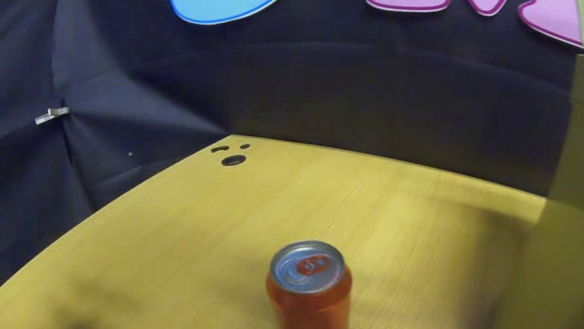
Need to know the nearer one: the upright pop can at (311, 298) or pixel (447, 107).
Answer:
Should be the upright pop can at (311, 298).
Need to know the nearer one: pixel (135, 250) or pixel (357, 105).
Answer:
Should be pixel (135, 250).
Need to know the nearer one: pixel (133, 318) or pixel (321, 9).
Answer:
Should be pixel (133, 318).
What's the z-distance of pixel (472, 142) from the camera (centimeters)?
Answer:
Close to 44.1 cm.
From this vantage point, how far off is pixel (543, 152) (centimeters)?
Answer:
Maybe 35.8 cm.
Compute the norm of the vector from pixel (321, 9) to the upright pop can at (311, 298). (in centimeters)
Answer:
Approximately 46.1 cm.
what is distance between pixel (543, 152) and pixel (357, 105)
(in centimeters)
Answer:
I'd say 33.6 cm.
